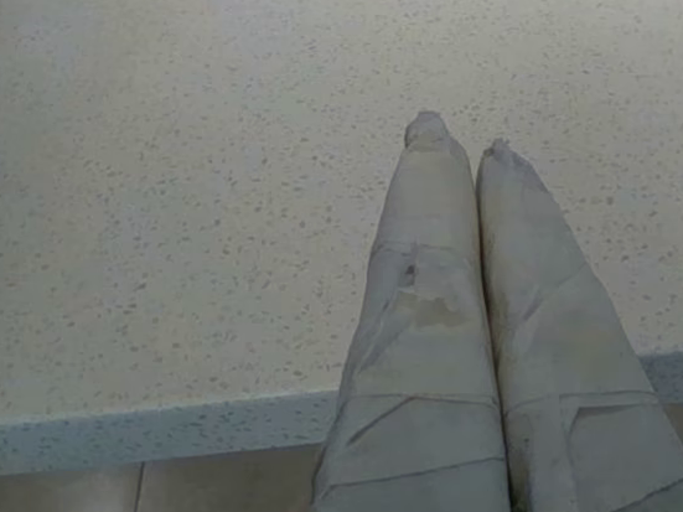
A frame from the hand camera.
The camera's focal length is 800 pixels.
Report the depth difference of the spot at [228, 67] with respect to the spot at [136, 253]. Use centimeters.
Answer: About 9.3 cm
How much distance lies between the spot at [78, 241] and the spot at [66, 308], point to point? Use centimeters.
Answer: About 4.2 cm
Please report the distance between the lens and the spot at [39, 321]. Use centimeters.
Answer: About 36.7 cm
